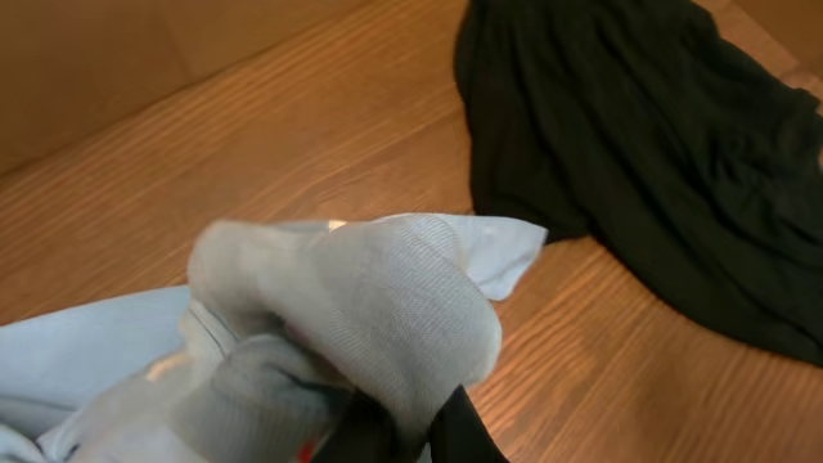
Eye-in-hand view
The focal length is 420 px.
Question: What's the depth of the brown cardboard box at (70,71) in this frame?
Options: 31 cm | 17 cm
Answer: 31 cm

